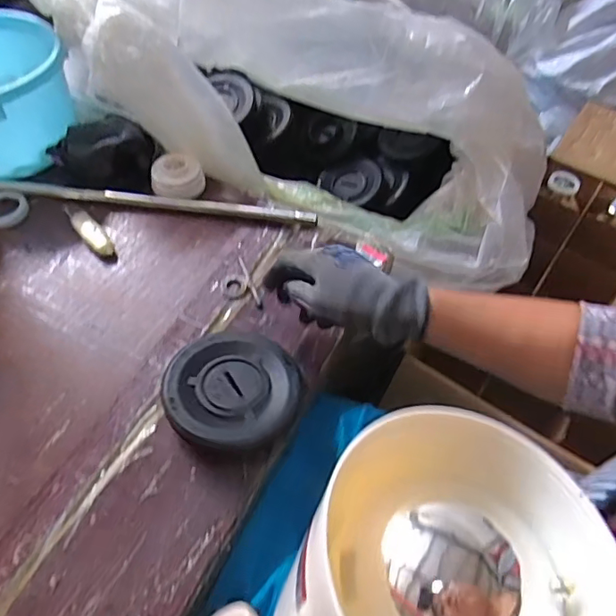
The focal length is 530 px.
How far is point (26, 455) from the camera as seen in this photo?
0.484 m

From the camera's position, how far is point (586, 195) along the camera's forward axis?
3.372ft

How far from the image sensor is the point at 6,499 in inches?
18.09

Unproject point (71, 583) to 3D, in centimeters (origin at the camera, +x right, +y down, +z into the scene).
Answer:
(-18.6, 21.6, 42.4)

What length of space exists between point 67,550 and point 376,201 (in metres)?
0.724

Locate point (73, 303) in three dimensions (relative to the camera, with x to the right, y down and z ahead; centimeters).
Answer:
(-25.8, -0.5, 58.1)

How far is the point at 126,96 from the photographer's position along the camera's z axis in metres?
0.639

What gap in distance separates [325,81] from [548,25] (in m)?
1.094

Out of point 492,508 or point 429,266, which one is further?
point 429,266

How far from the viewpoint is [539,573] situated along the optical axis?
10.25 inches

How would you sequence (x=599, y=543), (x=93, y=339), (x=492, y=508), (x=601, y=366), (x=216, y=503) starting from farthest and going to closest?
(x=93, y=339) > (x=216, y=503) > (x=601, y=366) > (x=492, y=508) > (x=599, y=543)

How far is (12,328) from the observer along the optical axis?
56.1 cm

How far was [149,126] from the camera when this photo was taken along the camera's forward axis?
0.667 m

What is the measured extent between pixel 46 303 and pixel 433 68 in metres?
0.580

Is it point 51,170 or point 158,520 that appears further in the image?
point 51,170

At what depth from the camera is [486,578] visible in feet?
0.882

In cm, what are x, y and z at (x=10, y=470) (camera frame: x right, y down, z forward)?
(-26.4, 14.3, 47.4)

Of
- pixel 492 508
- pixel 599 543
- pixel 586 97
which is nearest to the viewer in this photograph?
pixel 599 543

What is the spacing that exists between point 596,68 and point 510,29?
0.308 m

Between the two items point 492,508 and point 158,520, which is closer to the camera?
point 492,508

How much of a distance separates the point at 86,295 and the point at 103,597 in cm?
30.9

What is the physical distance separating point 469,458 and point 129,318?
41.2cm

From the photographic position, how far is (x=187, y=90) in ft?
2.152
